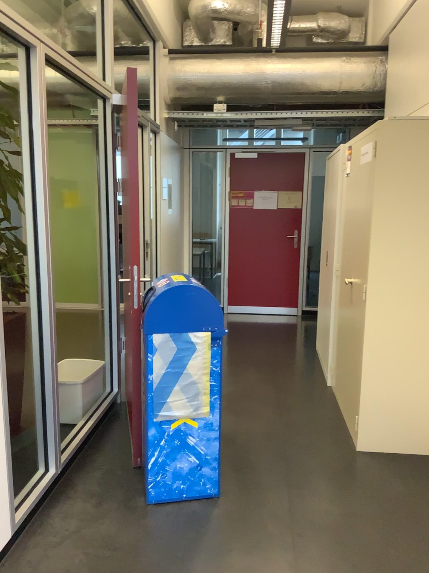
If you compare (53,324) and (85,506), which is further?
(53,324)

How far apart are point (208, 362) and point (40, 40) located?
163 cm

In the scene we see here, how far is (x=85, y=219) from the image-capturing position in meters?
3.16

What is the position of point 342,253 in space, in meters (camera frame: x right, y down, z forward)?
(0.91, -0.19, 3.38)

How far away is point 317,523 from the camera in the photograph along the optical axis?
7.13ft

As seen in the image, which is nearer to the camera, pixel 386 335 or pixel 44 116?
pixel 44 116

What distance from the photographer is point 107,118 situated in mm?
3119

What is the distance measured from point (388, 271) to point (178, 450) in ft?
4.82

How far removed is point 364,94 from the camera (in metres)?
4.68

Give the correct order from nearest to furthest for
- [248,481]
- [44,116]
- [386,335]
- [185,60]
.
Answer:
[44,116] < [248,481] < [386,335] < [185,60]

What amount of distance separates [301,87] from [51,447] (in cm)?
391

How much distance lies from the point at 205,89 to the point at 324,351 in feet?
9.12

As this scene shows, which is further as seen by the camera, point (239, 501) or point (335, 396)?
point (335, 396)

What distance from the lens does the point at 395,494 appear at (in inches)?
94.3

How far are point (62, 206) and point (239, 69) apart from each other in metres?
2.54

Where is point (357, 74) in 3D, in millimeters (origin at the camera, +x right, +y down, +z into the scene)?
(1375, -1967, 4543)

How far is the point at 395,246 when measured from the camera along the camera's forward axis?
258 cm

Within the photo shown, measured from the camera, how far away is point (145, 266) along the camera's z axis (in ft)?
15.2

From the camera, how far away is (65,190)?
307 cm

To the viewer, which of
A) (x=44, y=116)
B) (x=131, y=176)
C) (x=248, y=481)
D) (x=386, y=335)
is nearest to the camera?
(x=44, y=116)

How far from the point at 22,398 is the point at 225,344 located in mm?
2627

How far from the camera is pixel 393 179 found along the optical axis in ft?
8.34

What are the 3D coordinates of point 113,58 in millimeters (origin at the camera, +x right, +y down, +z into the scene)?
(-749, -1665, 3574)
